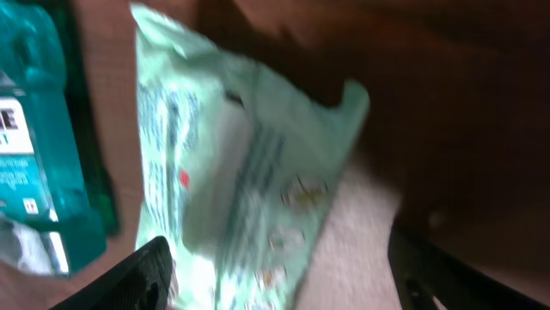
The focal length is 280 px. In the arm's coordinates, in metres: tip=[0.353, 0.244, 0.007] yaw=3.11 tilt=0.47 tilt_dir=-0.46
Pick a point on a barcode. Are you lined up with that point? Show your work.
Barcode: at (31, 207)
Spot straight below the gripper: (278, 248)
Offset right in the image ≈ -0.124 m
Offset up in the image ≈ -0.001 m
Image right, in the arm's axes = (cos(yaw), sin(yaw)) = (cos(3.11), sin(3.11)) = (-1.000, 0.032)
Image up, in the arm's axes = (-sin(yaw), cos(yaw)) = (-0.032, -1.000)
Move = offset right · image right + offset up · image up = -0.124 · (-1.000, 0.032) + (-0.001) · (-0.032, -1.000) = (0.124, -0.003) m
New position = tip + move = (0.353, 0.244) + (0.124, -0.003) = (0.477, 0.241) m
Distance to move = √(0.124² + (-0.003)²) = 0.124 m
Lined up (within 0.02 m)? 0.124 ≥ 0.02, so no
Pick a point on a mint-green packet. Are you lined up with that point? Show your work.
Mint-green packet: at (247, 146)
Spot straight below the gripper: (278, 248)
Offset right in the image ≈ -0.007 m
Offset up in the image ≈ 0.039 m
Image right, in the arm's axes = (cos(yaw), sin(yaw)) = (cos(3.11), sin(3.11)) = (-1.000, 0.032)
Image up, in the arm's axes = (-sin(yaw), cos(yaw)) = (-0.032, -1.000)
Move = offset right · image right + offset up · image up = -0.007 · (-1.000, 0.032) + 0.039 · (-0.032, -1.000) = (0.006, -0.039) m
New position = tip + move = (0.353, 0.244) + (0.006, -0.039) = (0.359, 0.205) m
Distance to move = √(0.006² + (-0.039)²) = 0.039 m
Lined up (within 0.02 m)? 0.039 ≥ 0.02, so no
